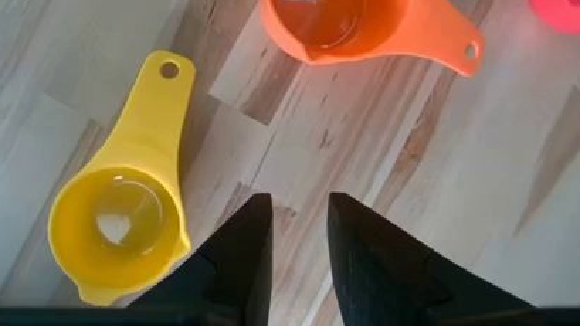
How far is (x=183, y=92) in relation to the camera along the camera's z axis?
255mm

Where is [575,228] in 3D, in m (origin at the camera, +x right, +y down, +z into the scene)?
(0.207, 0.047, 0.349)

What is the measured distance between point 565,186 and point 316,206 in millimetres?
185

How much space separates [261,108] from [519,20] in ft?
0.638

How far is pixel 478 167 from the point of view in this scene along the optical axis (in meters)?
0.330

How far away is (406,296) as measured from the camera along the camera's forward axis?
0.211ft

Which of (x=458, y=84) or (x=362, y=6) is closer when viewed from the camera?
(x=362, y=6)

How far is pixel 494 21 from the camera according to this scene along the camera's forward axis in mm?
324

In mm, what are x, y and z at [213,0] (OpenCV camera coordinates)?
(-49, -103, 284)

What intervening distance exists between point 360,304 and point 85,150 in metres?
0.240

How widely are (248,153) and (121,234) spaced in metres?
0.094

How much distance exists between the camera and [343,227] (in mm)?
89

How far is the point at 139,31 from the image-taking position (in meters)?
0.277

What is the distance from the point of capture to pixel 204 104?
0.289 metres

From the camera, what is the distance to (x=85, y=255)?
0.839 ft

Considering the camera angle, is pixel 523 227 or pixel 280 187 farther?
pixel 523 227

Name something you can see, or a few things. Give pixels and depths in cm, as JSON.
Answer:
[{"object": "yellow cup", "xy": [121, 214], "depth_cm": 27.9}]

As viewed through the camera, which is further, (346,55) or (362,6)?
(362,6)
